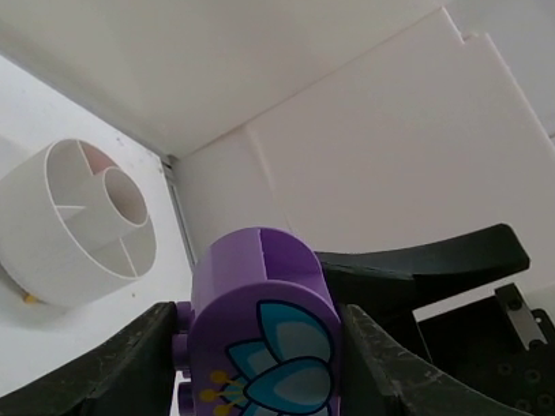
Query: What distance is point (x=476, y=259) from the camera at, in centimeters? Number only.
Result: 21
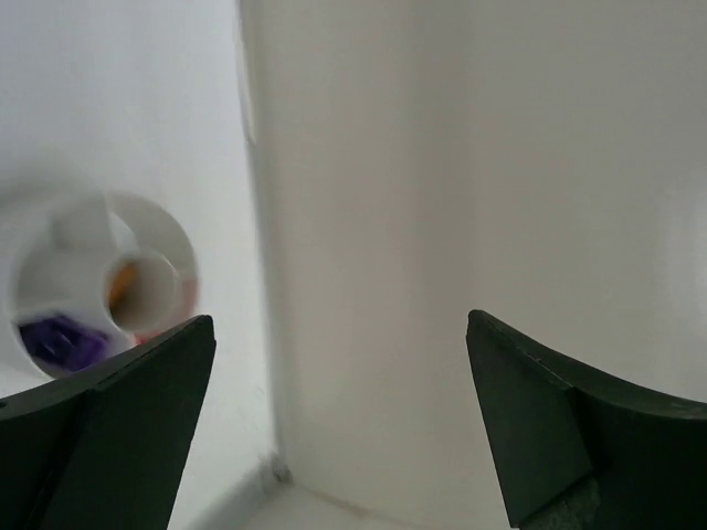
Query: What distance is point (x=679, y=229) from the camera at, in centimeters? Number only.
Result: 40
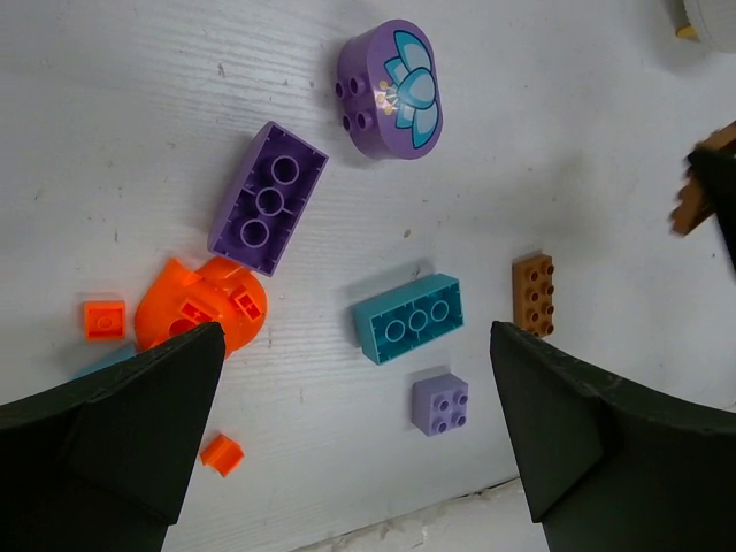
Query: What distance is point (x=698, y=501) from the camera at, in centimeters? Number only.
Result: 6
